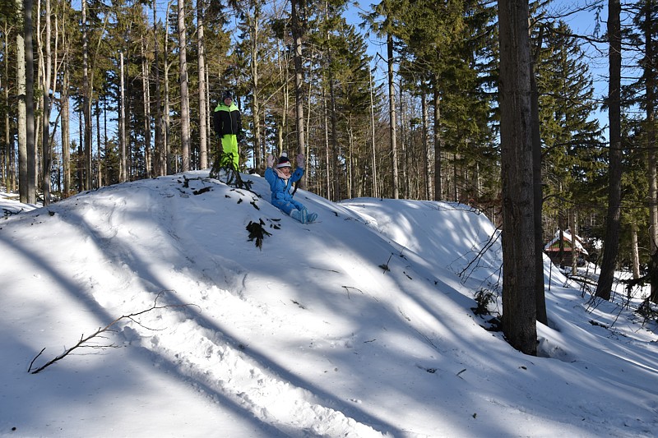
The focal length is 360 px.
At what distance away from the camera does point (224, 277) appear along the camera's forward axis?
4.31 meters

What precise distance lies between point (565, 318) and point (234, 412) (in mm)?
8318

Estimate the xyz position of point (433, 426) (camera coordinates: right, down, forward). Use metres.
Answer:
(0.79, 1.58, 2.75)

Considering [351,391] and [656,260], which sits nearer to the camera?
[351,391]

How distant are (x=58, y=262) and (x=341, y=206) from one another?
329 inches

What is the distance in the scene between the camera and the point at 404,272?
18.7ft

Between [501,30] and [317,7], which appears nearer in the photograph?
[501,30]

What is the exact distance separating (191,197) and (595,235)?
420 inches

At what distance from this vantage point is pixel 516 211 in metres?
4.83

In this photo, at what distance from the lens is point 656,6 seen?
10.8 metres

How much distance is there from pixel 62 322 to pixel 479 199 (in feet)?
28.1

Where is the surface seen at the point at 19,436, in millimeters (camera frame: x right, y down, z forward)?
(-1711, 1204, 1989)

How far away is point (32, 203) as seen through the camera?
13.1 meters

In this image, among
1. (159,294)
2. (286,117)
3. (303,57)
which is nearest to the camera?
(159,294)

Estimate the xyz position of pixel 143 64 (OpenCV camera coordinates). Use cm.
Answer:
(-1303, -1086, 2530)

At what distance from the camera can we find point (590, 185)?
840 inches

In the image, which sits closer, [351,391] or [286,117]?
[351,391]

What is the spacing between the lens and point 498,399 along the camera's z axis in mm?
3387

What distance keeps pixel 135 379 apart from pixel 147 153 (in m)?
26.7

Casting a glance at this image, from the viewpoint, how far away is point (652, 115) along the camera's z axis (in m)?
14.8

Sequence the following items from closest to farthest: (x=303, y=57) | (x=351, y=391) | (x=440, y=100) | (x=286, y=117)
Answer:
(x=351, y=391) < (x=303, y=57) < (x=440, y=100) < (x=286, y=117)

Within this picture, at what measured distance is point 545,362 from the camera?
4.44 m

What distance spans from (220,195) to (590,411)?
5378 mm
